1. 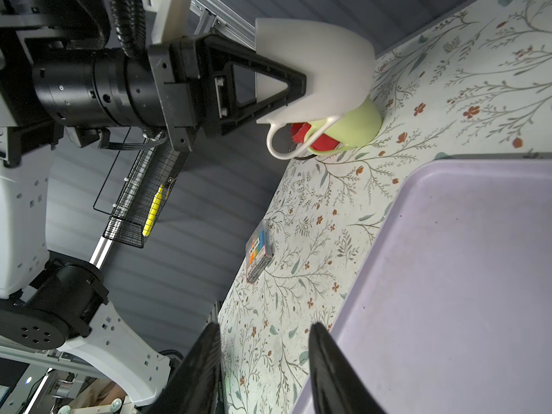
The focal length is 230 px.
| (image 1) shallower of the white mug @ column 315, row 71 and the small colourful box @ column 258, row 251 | The white mug |
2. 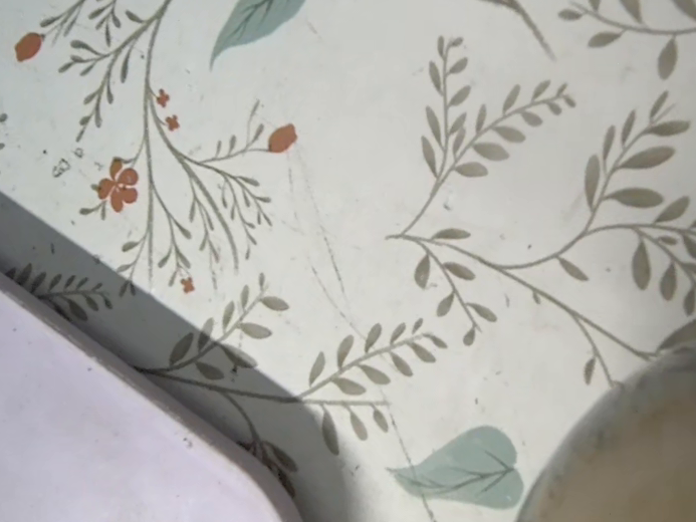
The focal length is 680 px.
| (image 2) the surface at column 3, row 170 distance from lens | 0.216m |
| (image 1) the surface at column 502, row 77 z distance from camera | 0.240m |
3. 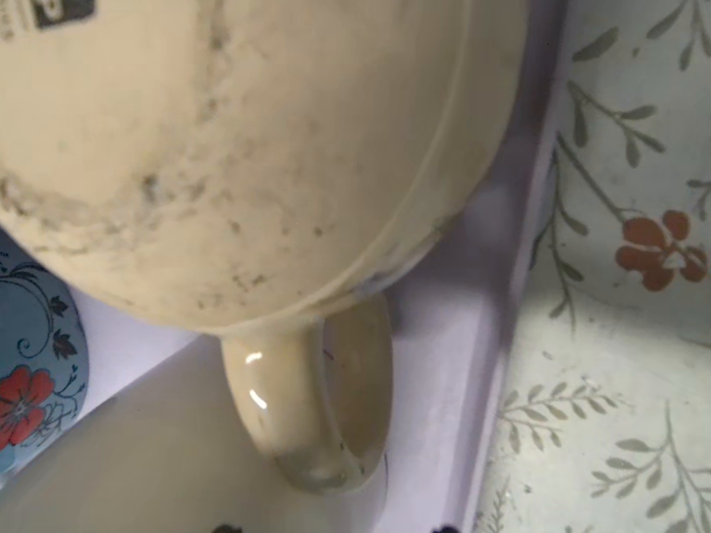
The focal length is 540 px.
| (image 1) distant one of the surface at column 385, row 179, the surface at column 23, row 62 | The surface at column 385, row 179 |
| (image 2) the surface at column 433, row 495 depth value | 0.158m |
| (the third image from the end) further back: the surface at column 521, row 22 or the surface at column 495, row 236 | The surface at column 521, row 22 |
